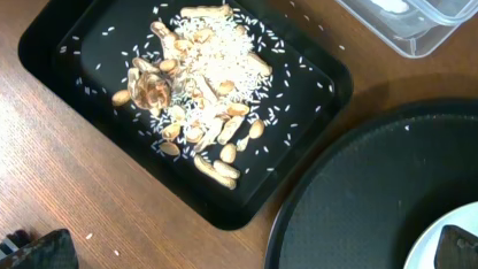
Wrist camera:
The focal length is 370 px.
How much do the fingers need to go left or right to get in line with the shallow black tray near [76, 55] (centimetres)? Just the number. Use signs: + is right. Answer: -18.8
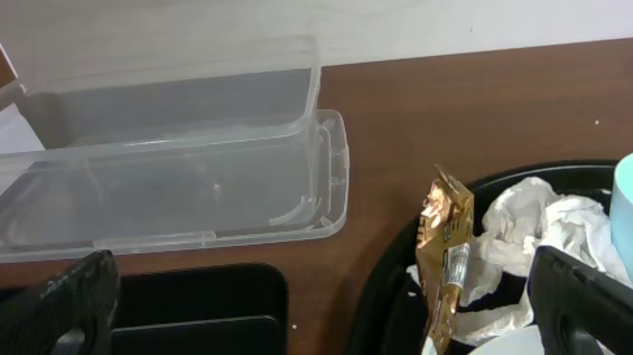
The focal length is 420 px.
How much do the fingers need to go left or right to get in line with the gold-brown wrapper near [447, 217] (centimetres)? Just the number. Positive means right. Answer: 7.9
